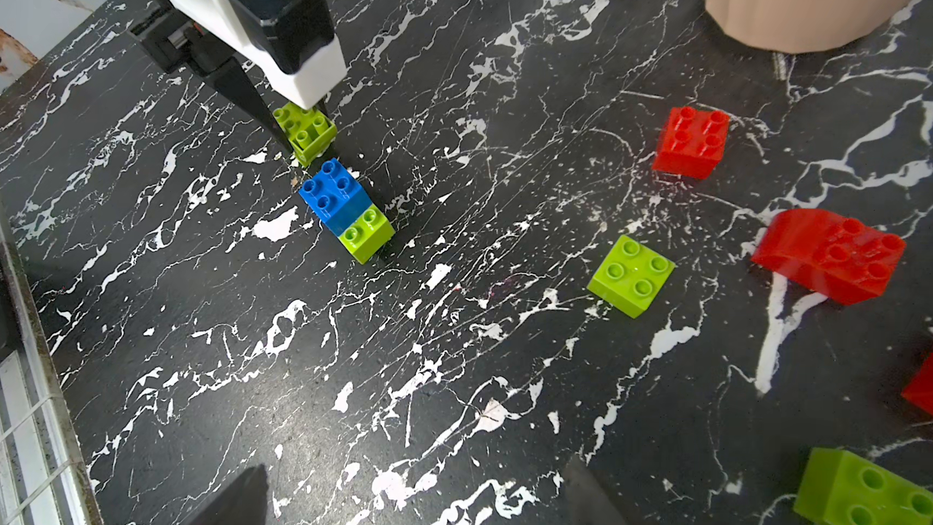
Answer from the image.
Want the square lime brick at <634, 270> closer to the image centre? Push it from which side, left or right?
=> right
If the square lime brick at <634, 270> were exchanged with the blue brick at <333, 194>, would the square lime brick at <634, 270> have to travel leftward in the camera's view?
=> yes
